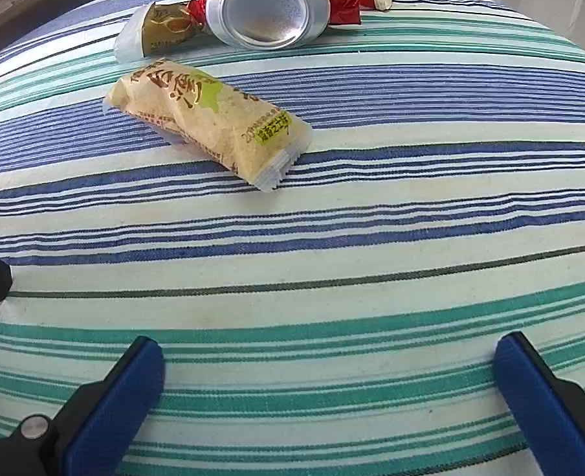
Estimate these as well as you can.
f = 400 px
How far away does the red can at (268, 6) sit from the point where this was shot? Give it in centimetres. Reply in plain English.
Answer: Seen from the camera, the red can at (268, 6) lies at a depth of 18.0 centimetres.
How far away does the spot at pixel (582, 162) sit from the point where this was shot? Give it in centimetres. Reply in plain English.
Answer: Seen from the camera, the spot at pixel (582, 162) lies at a depth of 14.6 centimetres.
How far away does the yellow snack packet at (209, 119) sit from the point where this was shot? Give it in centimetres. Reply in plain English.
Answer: Seen from the camera, the yellow snack packet at (209, 119) lies at a depth of 14.0 centimetres.
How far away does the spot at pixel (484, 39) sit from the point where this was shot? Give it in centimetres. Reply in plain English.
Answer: Seen from the camera, the spot at pixel (484, 39) lies at a depth of 21.1 centimetres.
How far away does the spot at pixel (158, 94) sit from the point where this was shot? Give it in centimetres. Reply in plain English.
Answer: Seen from the camera, the spot at pixel (158, 94) lies at a depth of 15.0 centimetres.
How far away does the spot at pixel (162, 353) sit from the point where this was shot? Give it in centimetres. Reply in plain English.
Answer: Seen from the camera, the spot at pixel (162, 353) lies at a depth of 11.6 centimetres.
